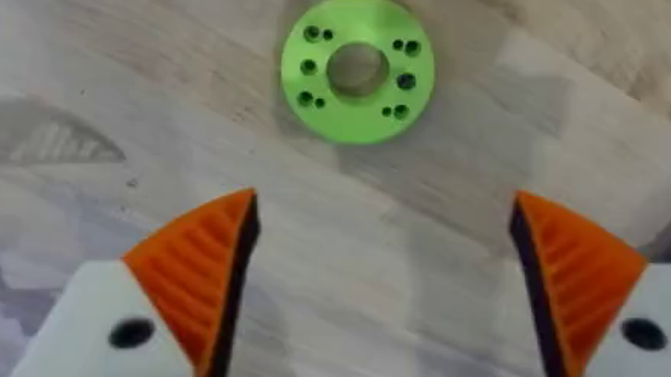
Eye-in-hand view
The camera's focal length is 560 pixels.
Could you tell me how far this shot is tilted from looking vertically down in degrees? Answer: 26
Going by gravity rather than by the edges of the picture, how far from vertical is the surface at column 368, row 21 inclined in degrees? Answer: 85
